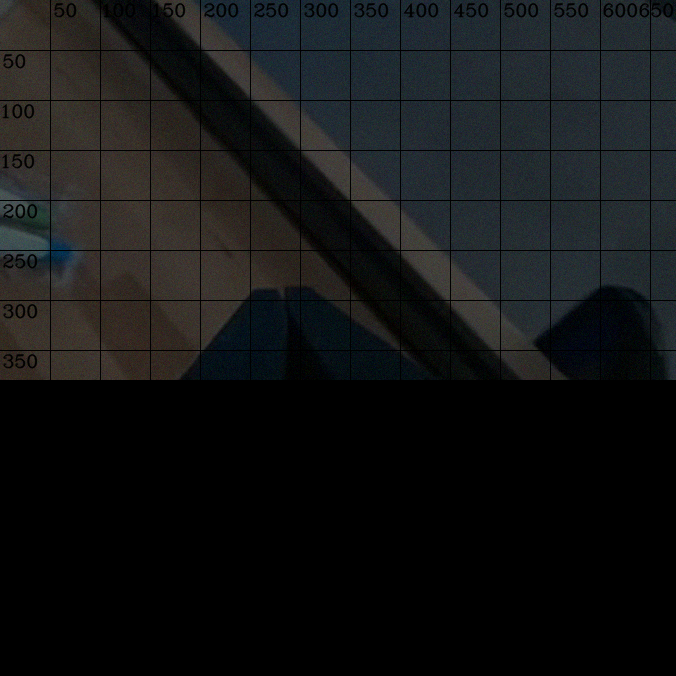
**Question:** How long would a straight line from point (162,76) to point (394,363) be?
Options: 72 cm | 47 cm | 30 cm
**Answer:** 30 cm

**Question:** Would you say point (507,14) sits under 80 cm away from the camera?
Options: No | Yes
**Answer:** No

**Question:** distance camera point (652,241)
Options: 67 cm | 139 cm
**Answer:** 139 cm

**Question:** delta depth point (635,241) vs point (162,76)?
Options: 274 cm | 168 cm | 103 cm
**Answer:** 103 cm

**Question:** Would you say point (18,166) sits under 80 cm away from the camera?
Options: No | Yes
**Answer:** Yes

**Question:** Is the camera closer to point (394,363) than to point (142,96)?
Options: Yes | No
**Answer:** Yes

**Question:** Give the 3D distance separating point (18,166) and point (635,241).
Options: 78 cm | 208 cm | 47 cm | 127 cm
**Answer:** 127 cm

